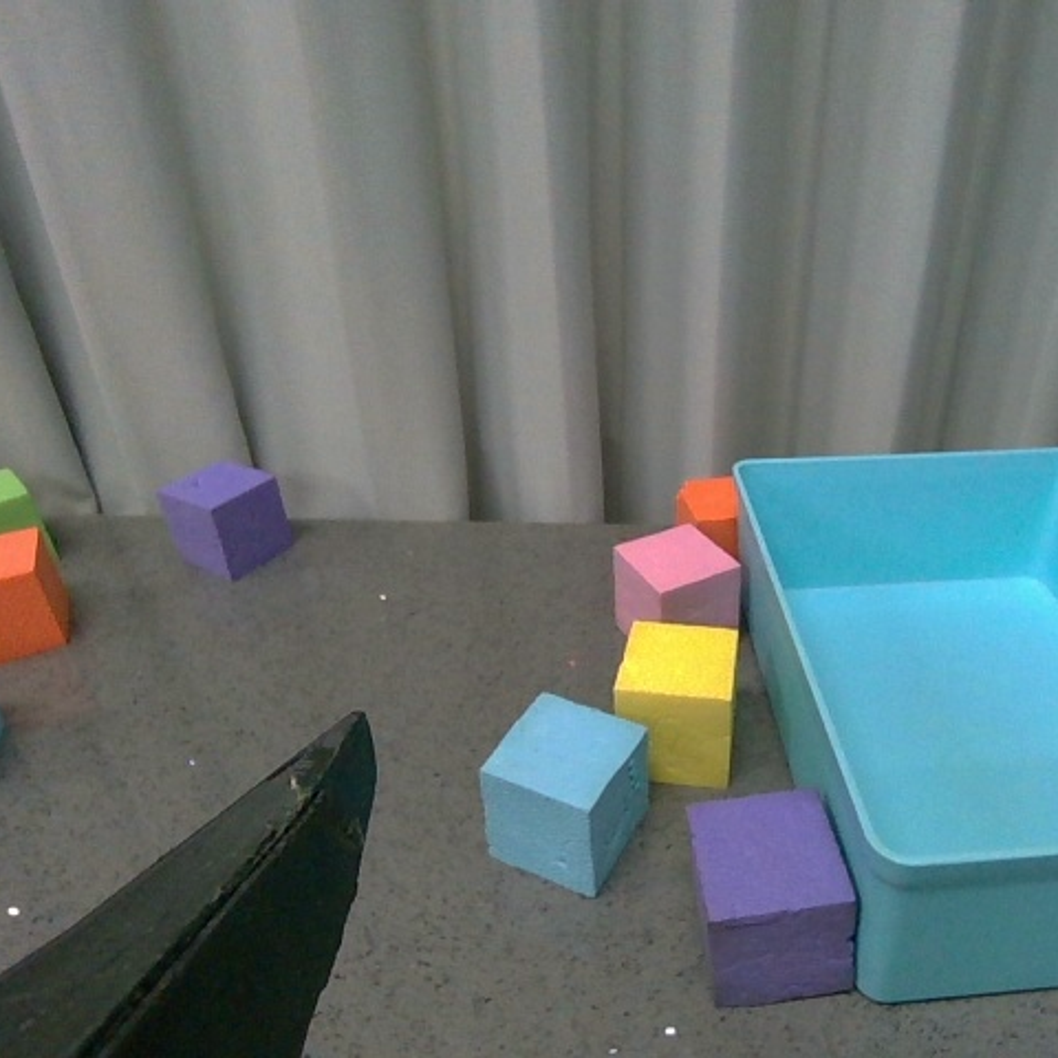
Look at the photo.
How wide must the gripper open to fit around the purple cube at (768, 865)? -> Around 60 millimetres across.
